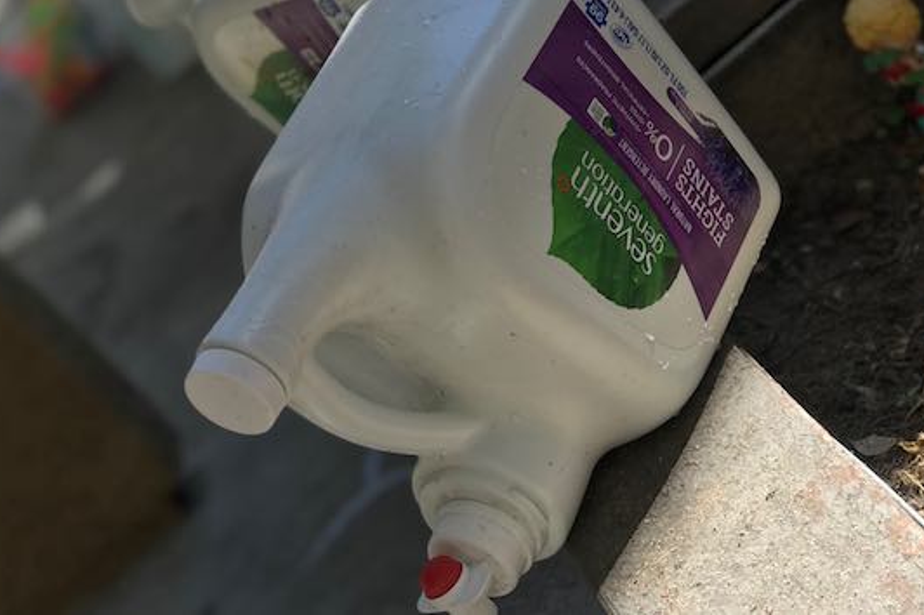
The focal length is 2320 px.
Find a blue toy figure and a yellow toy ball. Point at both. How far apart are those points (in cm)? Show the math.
Blue toy figure: at (916, 59), depth ≈ 116.6 cm
Yellow toy ball: at (883, 18), depth ≈ 115.9 cm
Gap in the image plane ≈ 2.7 cm
Depth gap = 116.6 - 115.9 = 0.7 cm
Distance = √(gap in the image plane² + depth gap²) = √(2.7² + 0.7²) = 2.8 cm
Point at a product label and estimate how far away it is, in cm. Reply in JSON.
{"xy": [636, 174], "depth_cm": 99.9}
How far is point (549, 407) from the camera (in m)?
0.991
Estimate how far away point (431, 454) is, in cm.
100.1
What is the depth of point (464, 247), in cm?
93.5
